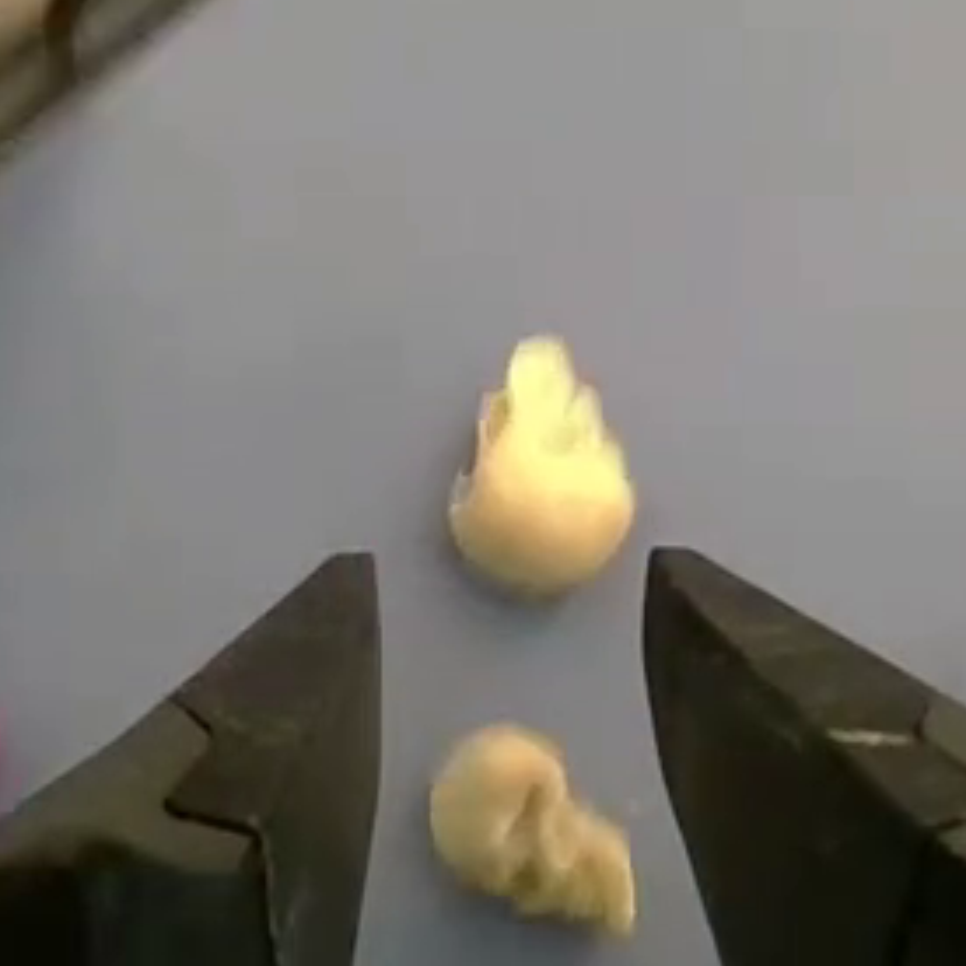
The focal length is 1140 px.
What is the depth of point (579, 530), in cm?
13.5
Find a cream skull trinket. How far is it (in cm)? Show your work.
Location: (533, 831)
Endpoints: (434, 777), (631, 875)
Size in the image = √((631 - 434)² + (875 - 777)²) = 220 px
True size ≈ 2.4 cm
Depth = focal length · true size / size in the image = 1140 · 2.4 / 220 = 12.4 cm
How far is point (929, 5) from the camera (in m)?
0.238
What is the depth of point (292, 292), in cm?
16.9
